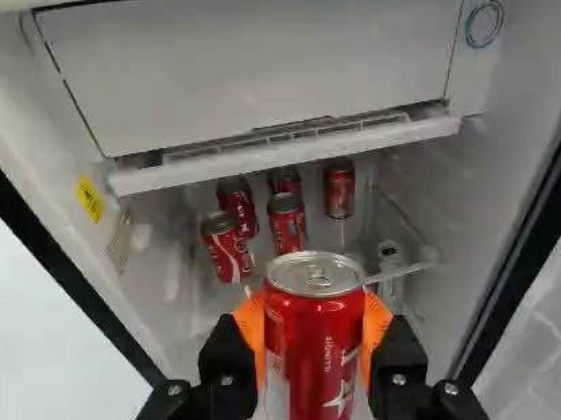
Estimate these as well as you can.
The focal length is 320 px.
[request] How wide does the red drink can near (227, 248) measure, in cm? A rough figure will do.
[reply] 5 centimetres
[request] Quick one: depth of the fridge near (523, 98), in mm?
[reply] 301 millimetres
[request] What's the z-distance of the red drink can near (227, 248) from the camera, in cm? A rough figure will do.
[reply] 48 centimetres
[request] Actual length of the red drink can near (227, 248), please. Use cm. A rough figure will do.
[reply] 12 centimetres
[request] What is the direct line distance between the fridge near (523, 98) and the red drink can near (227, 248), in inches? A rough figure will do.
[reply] 16 inches
